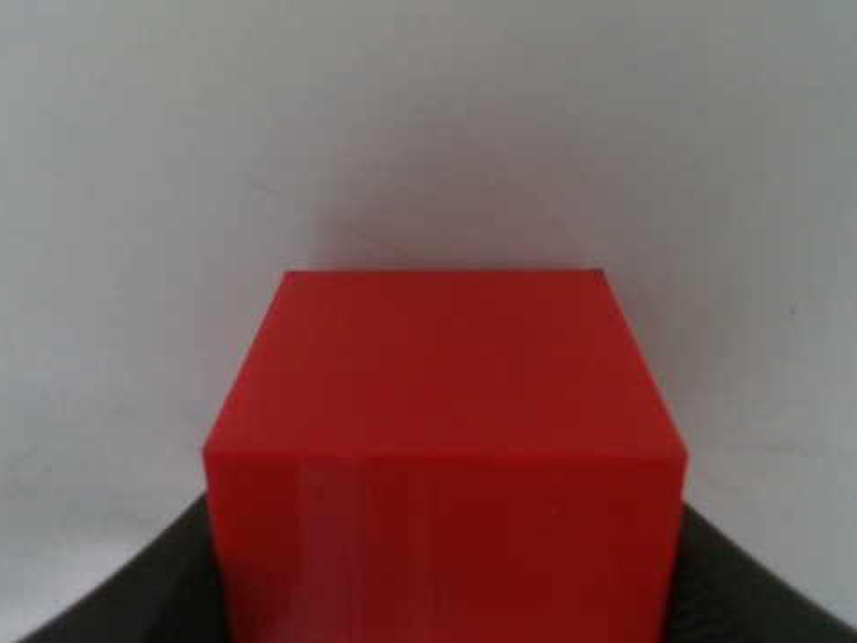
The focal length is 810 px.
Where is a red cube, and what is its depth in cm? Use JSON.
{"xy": [443, 449], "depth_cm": 8.6}
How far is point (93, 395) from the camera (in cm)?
15.5
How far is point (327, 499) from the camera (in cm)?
8.8
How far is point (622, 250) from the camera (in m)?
0.134
